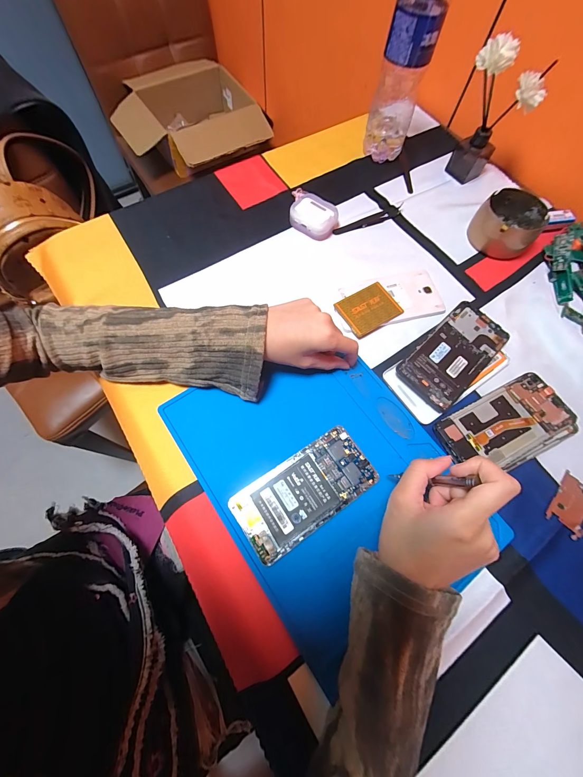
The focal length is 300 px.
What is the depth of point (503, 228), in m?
0.414
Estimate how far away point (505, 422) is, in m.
0.327
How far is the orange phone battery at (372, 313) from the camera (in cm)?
38.5
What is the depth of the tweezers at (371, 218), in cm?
44.9
